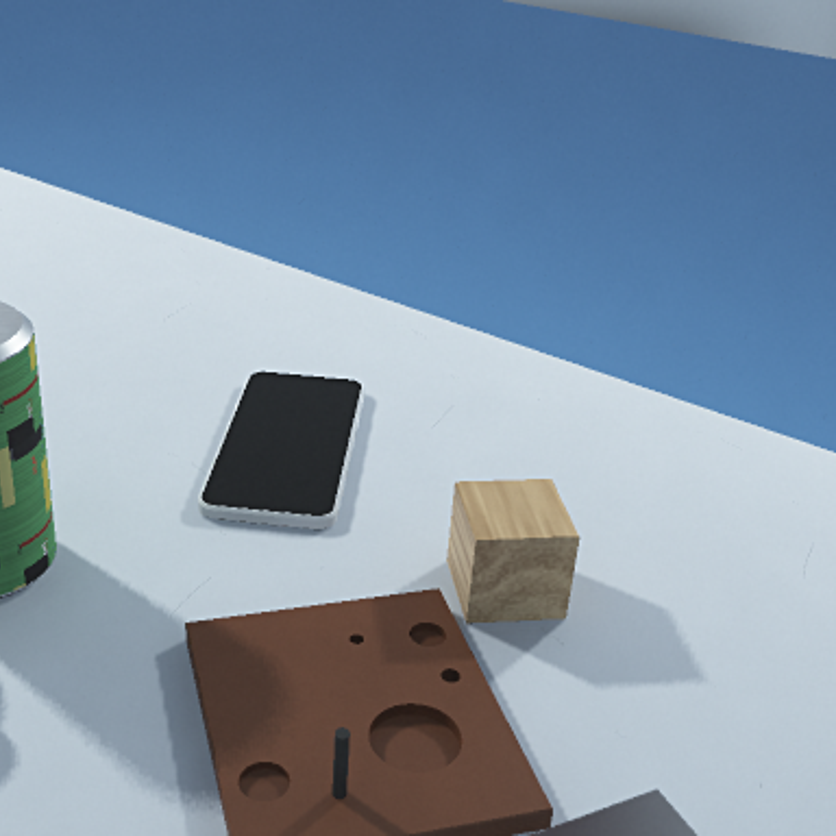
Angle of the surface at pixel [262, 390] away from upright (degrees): 90 degrees
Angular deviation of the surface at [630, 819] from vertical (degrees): 90 degrees
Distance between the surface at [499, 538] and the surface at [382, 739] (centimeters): 10 centimetres
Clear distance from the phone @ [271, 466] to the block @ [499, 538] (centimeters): 6 centimetres
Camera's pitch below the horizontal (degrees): 30 degrees
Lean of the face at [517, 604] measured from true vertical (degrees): 0 degrees
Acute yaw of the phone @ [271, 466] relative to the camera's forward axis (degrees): 2 degrees
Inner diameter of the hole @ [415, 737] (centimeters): 4 centimetres
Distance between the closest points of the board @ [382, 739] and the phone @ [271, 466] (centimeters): 7 centimetres
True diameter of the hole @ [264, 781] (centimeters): 2 centimetres
